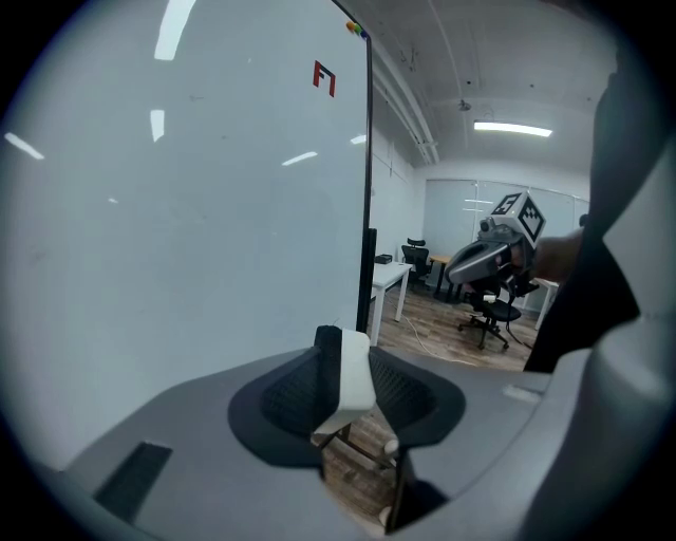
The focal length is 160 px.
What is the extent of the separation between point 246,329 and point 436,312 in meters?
2.60

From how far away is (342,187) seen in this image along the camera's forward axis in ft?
0.82

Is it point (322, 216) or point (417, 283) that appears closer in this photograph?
point (322, 216)

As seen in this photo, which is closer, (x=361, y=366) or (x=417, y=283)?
(x=361, y=366)

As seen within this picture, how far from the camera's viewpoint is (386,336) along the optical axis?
5.515ft

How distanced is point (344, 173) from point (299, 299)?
0.715ft

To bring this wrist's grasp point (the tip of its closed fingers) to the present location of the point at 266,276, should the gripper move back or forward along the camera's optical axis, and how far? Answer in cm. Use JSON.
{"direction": "forward", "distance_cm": 6.6}

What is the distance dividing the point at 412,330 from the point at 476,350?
31.00 inches

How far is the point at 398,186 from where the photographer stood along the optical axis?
2.52 metres

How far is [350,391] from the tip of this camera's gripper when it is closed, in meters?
0.03

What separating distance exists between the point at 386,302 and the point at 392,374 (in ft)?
8.09

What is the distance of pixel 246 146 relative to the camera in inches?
4.88

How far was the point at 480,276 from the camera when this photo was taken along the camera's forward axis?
19.6 centimetres

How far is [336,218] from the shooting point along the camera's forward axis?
0.831 ft

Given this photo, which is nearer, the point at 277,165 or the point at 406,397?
the point at 406,397

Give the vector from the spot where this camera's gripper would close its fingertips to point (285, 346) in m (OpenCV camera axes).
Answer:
(-0.087, 0.061, 0.106)

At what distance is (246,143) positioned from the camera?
123 millimetres

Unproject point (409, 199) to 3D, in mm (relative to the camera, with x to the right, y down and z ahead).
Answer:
(1420, -1414, 2939)

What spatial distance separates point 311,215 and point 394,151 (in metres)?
2.95

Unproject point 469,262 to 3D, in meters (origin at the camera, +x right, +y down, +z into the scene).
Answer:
(0.194, -0.009, 0.200)

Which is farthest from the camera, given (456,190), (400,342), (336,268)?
(456,190)

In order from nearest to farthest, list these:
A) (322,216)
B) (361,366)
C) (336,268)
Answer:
1. (361,366)
2. (322,216)
3. (336,268)

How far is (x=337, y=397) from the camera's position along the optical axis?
0.279 feet

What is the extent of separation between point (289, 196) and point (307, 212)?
0.04 meters

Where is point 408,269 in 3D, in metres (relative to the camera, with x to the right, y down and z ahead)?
(0.783, 0.013, 1.729)

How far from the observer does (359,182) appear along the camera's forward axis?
28.5cm

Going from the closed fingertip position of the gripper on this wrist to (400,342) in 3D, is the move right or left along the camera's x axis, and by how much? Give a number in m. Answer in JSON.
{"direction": "right", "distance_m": 0.658}
